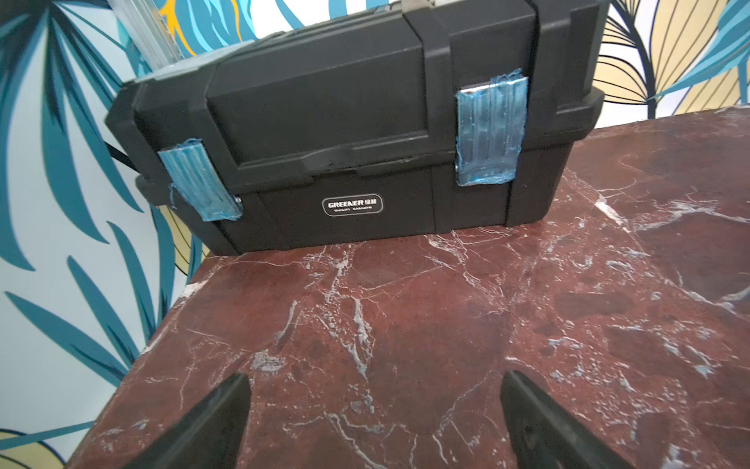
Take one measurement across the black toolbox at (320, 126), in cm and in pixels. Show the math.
Real span: about 39.2 cm
Edges: (123, 147), (603, 97)
Apparent span = sqrt((603 - 123)^2 + (147 - 97)^2) = 483 px
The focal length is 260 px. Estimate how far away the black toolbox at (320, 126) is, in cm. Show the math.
Distance = focal length * real span / apparent span = 260 * 39.2 / 483 = 21.1 cm
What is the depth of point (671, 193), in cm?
26.1
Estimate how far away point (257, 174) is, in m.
0.238
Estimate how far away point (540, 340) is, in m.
0.191
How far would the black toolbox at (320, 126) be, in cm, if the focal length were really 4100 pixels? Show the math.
Distance = focal length * real span / apparent span = 4100 * 39.2 / 483 = 332.8 cm
